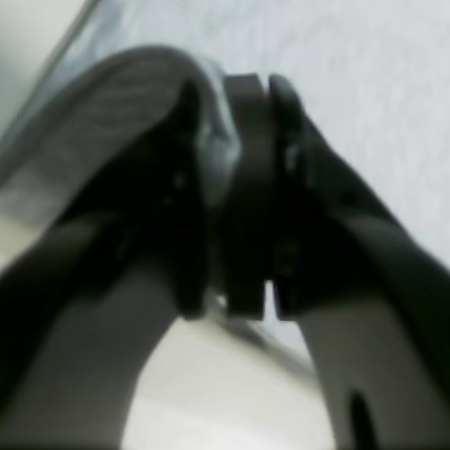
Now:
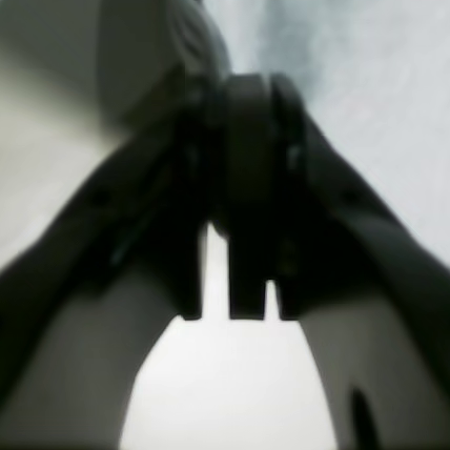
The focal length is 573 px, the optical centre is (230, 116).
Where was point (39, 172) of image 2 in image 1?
out of view
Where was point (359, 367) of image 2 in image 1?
on the gripper
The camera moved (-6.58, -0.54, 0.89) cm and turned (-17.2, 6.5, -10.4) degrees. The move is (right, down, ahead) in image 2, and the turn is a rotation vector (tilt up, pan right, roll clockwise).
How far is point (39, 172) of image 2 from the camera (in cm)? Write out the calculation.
Same point in image 1: out of view, so can't triangulate
Depth ≈ 15.2 cm
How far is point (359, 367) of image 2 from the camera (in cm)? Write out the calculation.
Same point in image 1: it moves with the camera, so can't triangulate
Depth ≈ 7.6 cm
